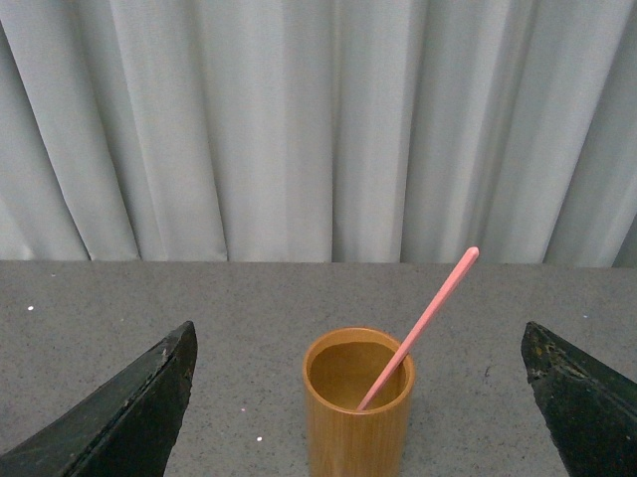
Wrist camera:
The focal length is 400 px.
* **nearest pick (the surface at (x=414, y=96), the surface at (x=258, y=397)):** the surface at (x=258, y=397)
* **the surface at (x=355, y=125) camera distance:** 0.556 meters
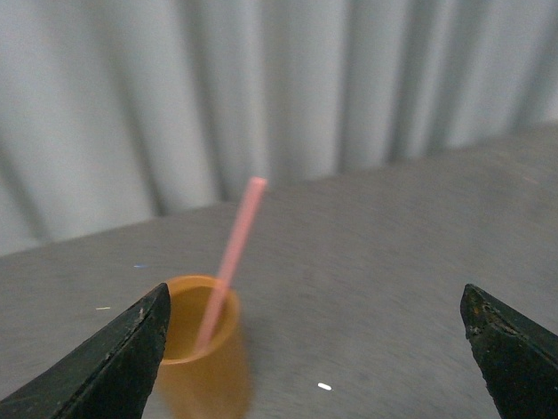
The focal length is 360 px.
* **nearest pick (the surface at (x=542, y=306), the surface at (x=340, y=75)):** the surface at (x=542, y=306)
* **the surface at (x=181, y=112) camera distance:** 0.518 meters
